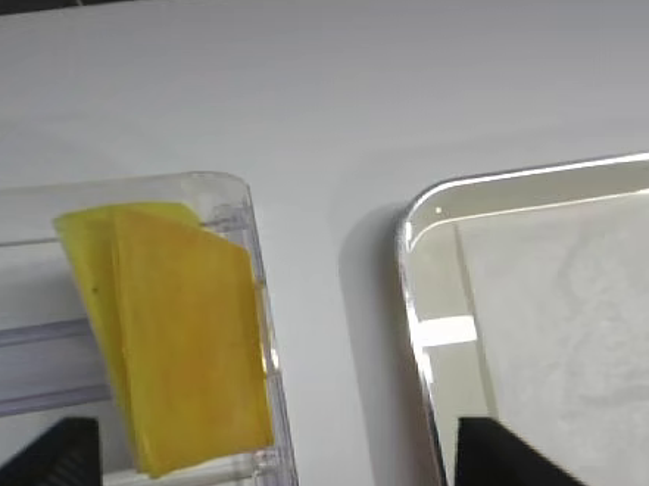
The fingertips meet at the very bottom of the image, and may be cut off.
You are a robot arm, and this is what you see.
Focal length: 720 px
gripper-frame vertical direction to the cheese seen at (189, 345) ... down
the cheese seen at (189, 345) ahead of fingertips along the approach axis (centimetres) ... 12
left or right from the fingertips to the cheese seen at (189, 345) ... left
